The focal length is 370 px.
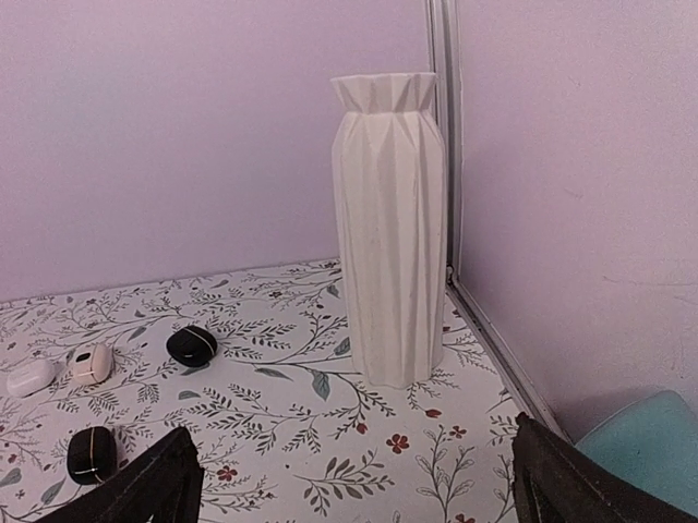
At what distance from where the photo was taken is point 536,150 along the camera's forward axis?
293 millimetres

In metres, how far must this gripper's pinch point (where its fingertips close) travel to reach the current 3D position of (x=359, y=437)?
0.182

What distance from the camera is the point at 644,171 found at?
0.174 meters

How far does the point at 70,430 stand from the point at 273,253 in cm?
34.9

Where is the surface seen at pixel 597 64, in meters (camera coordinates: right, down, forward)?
(0.168, -0.133, 0.190)

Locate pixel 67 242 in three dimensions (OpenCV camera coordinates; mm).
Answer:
(-440, -27, 462)

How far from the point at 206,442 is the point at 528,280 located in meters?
0.323

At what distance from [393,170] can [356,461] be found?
0.198 m

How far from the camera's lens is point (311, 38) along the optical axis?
1.307 feet

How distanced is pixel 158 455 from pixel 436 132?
22.4 centimetres

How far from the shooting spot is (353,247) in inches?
9.93

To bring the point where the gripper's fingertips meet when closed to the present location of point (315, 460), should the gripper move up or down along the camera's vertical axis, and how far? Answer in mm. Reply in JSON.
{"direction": "down", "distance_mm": 92}

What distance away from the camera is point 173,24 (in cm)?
36.3

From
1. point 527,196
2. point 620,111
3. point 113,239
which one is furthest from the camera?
point 113,239

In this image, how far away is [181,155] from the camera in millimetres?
439

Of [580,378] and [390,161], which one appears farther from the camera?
[580,378]

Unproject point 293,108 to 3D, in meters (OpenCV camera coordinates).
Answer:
(-0.070, -0.189, 0.435)

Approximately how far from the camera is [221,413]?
0.283 m

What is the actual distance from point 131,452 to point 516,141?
0.444 metres

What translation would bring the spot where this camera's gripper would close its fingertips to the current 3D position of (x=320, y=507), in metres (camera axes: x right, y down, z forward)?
(-0.021, 0.109, 0.112)

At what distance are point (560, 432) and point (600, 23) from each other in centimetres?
30.5

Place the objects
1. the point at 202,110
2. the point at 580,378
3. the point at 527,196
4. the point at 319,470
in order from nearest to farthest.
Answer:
the point at 319,470 → the point at 580,378 → the point at 527,196 → the point at 202,110

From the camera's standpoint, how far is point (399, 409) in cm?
27.8

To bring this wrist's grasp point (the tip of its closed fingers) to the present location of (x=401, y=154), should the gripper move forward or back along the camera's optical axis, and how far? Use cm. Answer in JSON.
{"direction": "forward", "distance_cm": 12.2}

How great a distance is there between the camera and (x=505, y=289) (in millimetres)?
380

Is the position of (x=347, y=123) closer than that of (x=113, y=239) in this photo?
Yes

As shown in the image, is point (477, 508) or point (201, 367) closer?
point (477, 508)
